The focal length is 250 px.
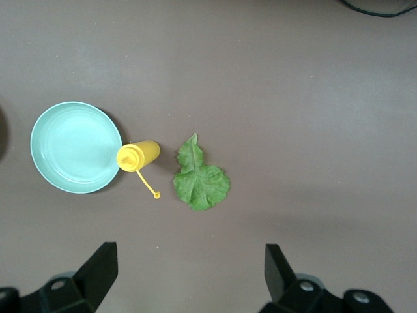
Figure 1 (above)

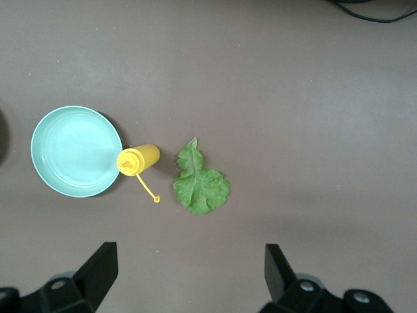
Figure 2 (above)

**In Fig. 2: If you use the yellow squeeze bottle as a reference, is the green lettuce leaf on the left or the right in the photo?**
right

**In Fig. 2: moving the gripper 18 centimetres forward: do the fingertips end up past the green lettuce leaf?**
no

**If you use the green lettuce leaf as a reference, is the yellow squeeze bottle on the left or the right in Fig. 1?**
left

